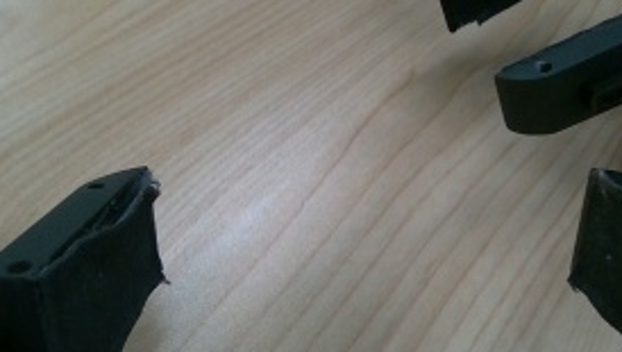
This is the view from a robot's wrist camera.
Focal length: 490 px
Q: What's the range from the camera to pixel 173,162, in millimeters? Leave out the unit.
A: 133
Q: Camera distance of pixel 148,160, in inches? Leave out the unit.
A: 5.2
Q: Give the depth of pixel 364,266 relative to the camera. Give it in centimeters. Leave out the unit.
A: 13.1
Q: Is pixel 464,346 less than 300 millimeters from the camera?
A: Yes
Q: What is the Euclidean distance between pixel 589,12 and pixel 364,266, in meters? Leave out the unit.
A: 0.192
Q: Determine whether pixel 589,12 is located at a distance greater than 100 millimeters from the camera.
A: Yes
